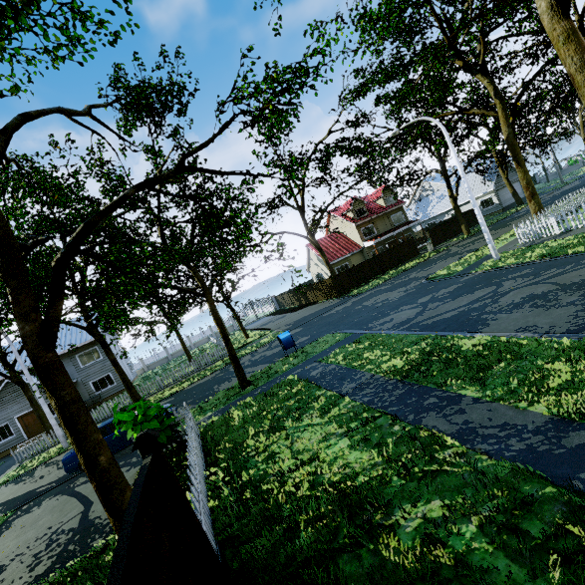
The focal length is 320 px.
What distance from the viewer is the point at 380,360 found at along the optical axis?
1055 centimetres

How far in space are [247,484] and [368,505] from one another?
9.71 feet

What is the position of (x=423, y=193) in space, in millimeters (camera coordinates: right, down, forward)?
(22378, -16773, 54040)

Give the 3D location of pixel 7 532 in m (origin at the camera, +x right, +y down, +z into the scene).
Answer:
(-9.33, 7.89, 10.62)

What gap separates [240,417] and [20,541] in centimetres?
702

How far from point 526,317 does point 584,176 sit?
44.2 meters

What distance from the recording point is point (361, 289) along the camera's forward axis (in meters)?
29.6

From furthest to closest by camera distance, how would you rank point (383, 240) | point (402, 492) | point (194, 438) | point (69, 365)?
1. point (383, 240)
2. point (69, 365)
3. point (194, 438)
4. point (402, 492)

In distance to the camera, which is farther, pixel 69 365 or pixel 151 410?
pixel 69 365

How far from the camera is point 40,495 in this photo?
13324mm

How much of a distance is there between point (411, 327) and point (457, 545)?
9.63 metres

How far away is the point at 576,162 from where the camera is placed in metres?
50.8

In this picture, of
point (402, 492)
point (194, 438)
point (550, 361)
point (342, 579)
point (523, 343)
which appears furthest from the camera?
point (194, 438)

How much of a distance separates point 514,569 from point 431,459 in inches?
78.8

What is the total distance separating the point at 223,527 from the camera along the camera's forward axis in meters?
5.50

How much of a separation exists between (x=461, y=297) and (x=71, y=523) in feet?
50.3

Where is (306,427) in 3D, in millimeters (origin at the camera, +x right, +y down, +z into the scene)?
(372, 3446, 8079)

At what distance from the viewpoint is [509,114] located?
24.9 metres

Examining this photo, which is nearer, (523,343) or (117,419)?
(523,343)

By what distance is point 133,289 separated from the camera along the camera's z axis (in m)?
9.75

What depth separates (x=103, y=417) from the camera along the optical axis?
78.7 feet

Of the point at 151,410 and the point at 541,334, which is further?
the point at 151,410

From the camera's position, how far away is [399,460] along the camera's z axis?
5254mm
